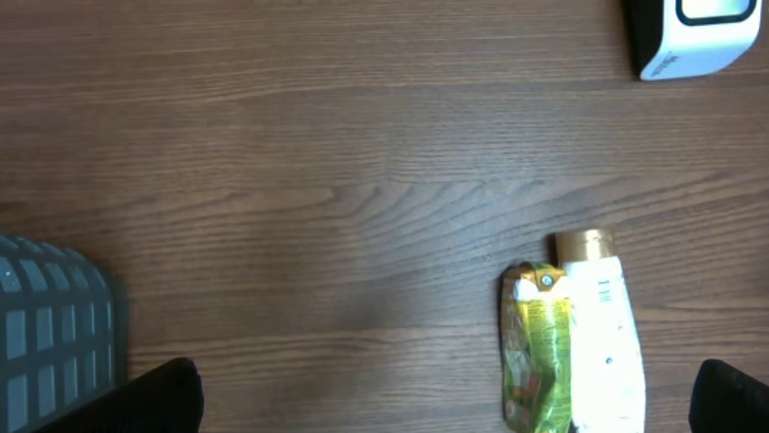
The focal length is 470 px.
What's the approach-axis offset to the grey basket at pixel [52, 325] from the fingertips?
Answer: 152 millimetres
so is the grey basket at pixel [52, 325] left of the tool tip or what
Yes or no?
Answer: yes
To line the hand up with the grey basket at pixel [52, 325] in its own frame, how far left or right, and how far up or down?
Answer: left: 235 millimetres, down: 109 millimetres
